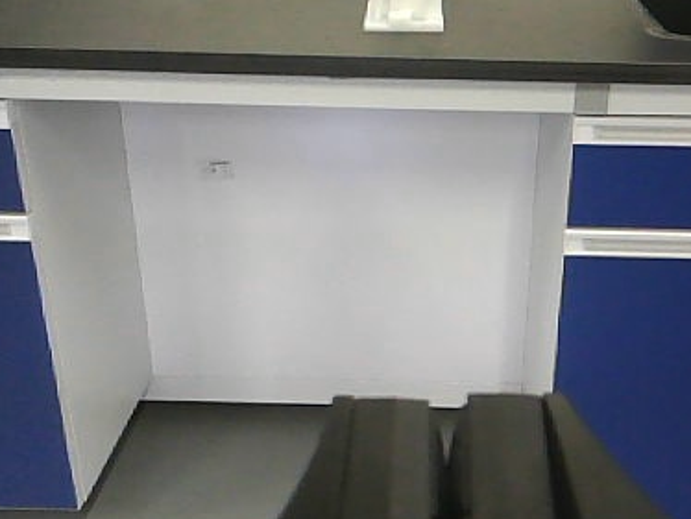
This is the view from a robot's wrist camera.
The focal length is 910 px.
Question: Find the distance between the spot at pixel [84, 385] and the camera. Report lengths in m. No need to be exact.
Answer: 1.4 m

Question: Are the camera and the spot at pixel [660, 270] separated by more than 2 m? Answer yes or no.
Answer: no

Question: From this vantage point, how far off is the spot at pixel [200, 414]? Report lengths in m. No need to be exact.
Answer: 1.7 m

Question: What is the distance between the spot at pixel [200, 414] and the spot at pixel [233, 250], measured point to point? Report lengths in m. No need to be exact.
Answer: 0.3 m

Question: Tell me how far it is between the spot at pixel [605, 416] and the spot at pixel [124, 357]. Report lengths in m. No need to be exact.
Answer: 0.8 m

